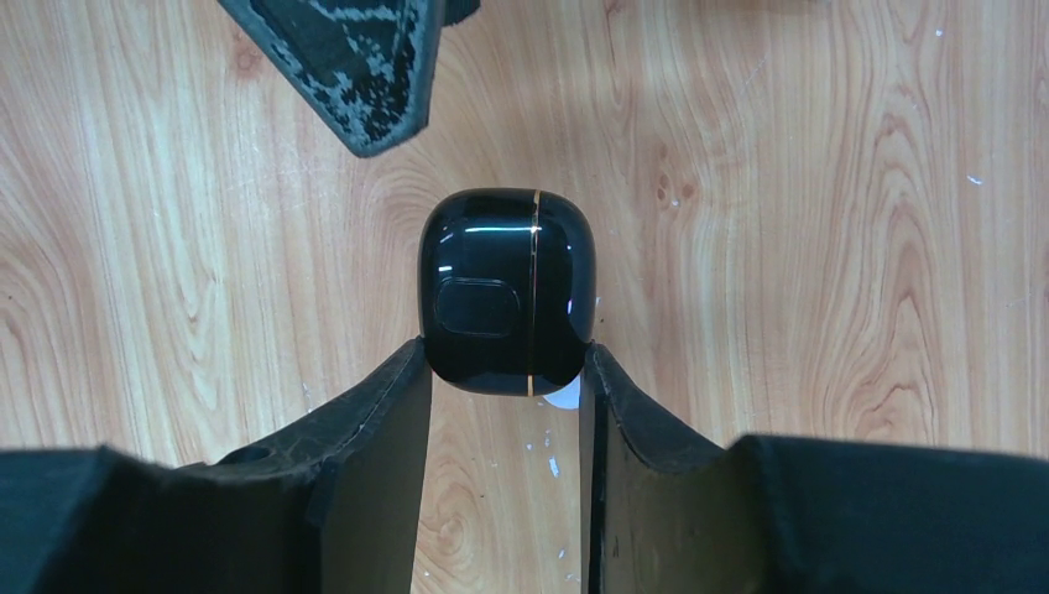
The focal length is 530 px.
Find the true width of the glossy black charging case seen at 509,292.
About 1.7 inches
